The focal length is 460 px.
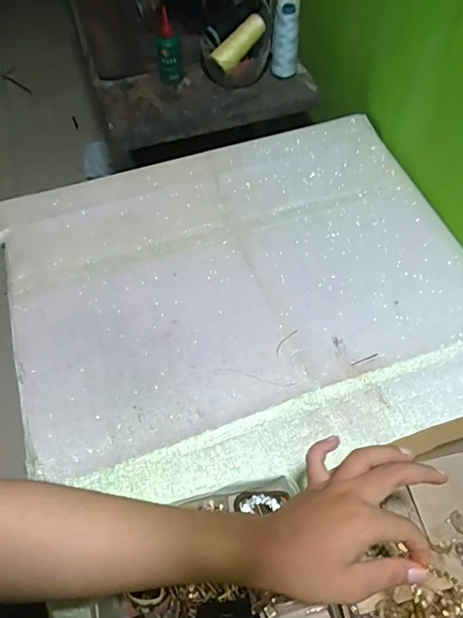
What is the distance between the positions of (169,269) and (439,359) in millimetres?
358

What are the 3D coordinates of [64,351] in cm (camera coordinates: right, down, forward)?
(-20.3, 5.2, 56.4)

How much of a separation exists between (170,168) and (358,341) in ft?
1.252

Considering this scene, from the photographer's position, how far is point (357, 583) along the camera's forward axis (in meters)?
0.300

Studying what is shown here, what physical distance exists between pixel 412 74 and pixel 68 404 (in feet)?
1.983

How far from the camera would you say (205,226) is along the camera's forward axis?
0.657 meters

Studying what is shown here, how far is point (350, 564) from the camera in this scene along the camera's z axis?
0.300 metres

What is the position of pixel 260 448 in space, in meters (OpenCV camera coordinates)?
(0.032, 0.152, 0.508)

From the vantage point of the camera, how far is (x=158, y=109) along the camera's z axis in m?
0.793

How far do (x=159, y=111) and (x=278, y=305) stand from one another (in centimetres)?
42.9

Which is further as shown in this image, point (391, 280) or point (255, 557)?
point (391, 280)

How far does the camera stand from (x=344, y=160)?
2.298ft

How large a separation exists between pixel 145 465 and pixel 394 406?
283 millimetres

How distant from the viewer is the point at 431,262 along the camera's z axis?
2.020 ft

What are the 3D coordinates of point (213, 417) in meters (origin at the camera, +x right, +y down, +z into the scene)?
(-0.021, 0.122, 0.524)

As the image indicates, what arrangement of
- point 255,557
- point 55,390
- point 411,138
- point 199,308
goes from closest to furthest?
point 255,557
point 55,390
point 199,308
point 411,138

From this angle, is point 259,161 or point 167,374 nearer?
point 167,374

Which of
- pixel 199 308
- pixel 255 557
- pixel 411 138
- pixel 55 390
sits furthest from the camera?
pixel 411 138

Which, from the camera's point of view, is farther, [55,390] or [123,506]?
[55,390]

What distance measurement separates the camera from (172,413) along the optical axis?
0.526m

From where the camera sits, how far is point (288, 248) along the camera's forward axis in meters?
0.638

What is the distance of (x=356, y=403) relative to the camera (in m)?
0.527

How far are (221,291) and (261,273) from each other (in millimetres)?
59
